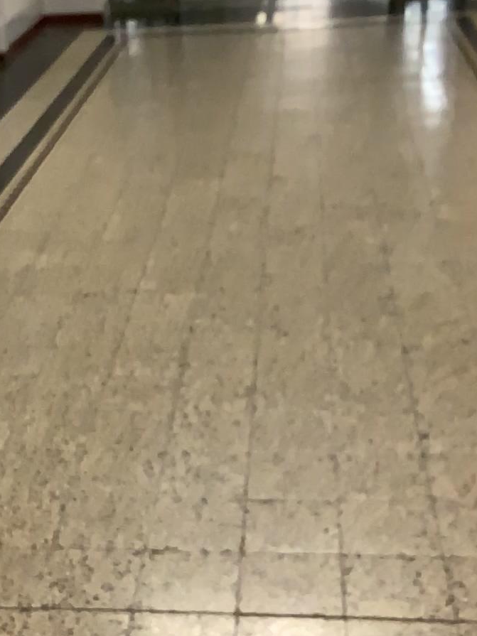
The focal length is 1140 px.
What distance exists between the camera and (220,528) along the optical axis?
95.4 inches

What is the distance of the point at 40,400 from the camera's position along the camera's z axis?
2.98 meters

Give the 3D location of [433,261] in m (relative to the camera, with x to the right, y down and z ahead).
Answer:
(0.64, -0.18, 3.80)

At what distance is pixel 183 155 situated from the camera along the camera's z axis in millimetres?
4968

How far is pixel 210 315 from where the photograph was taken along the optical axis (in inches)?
136

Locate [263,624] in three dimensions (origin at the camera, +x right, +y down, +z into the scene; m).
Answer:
(0.05, 0.57, 2.14)

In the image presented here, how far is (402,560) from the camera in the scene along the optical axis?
7.59 ft

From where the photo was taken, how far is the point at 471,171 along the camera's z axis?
183 inches

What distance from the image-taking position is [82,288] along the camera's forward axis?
369 centimetres

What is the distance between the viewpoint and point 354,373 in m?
3.08

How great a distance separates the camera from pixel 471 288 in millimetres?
3597

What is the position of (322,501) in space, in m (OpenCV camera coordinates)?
(0.18, 0.40, 2.52)
